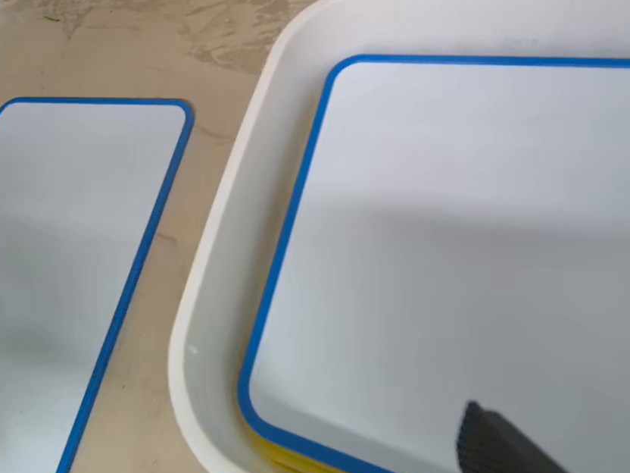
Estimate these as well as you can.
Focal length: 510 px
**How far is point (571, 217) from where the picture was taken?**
About 27 cm.

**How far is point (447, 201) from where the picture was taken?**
About 28 cm.

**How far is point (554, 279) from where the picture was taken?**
About 26 cm.

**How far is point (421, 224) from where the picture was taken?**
About 28 cm.

